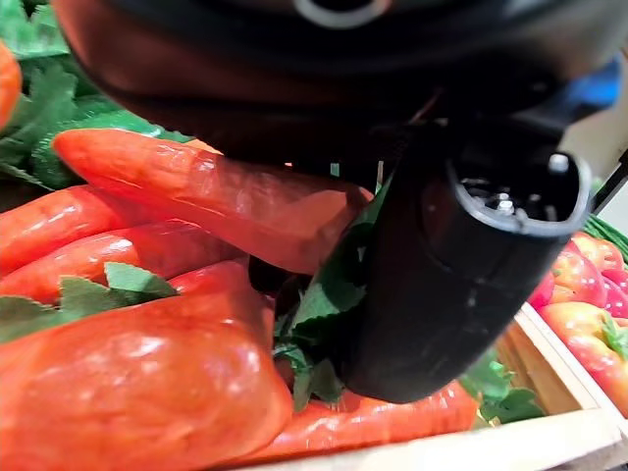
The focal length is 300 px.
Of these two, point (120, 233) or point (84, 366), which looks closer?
point (84, 366)

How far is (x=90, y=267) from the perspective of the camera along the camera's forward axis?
0.100m

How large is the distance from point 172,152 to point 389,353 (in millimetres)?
82

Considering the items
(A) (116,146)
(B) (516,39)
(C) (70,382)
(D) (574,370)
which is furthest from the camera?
(D) (574,370)

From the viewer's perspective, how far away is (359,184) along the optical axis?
0.262ft

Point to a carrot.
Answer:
(197, 190)

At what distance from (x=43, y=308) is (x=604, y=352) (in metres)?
0.248

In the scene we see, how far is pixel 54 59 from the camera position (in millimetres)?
129

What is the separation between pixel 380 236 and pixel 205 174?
51mm

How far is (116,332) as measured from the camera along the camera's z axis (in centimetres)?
7.5

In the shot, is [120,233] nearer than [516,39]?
No

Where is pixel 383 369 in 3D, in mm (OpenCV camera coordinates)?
(13, 30, 74)

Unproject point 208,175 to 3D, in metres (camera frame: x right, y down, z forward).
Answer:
(-0.033, -0.020, 0.080)

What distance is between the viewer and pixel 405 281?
61mm

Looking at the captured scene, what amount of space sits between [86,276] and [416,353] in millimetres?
108

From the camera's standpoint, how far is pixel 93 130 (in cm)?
9.8

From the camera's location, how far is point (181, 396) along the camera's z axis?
0.236ft

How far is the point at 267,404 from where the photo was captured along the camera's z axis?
77 millimetres
